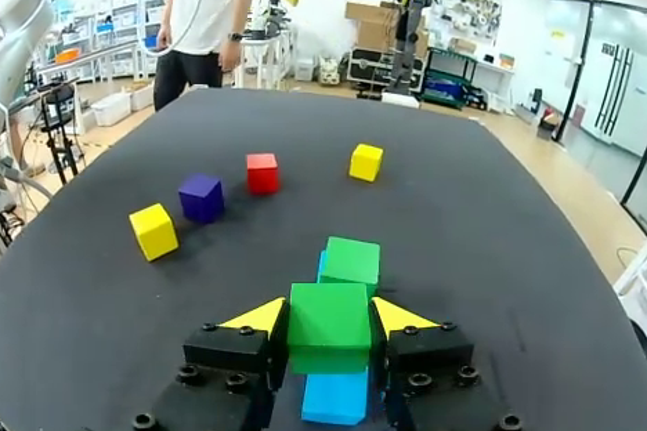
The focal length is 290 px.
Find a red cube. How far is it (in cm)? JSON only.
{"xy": [261, 165], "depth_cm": 28.3}
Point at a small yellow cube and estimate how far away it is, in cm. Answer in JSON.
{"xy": [365, 165], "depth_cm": 33.2}
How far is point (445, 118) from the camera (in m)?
0.591
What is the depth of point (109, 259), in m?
0.188
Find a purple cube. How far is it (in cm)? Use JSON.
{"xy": [202, 191], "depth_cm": 23.5}
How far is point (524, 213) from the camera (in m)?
0.324
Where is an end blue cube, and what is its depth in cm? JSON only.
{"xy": [335, 399], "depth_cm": 11.4}
